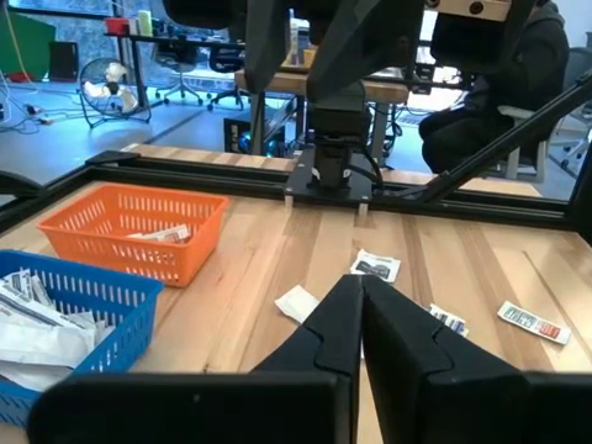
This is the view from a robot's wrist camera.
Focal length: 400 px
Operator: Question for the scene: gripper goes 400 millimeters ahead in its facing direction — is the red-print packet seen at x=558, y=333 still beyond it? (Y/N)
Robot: N
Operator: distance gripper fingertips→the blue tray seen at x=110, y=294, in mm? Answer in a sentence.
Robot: The Euclidean distance from the gripper fingertips to the blue tray seen at x=110, y=294 is 277 millimeters.
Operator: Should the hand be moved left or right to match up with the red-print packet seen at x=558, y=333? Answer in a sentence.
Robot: To center on the red-print packet seen at x=558, y=333, the arm must translate right.
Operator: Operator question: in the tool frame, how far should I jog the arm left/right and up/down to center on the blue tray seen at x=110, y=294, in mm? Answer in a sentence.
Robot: To line the gripper up with the blue tray seen at x=110, y=294 in its own frame, it should move 182 millimeters to the left and 104 millimeters down.
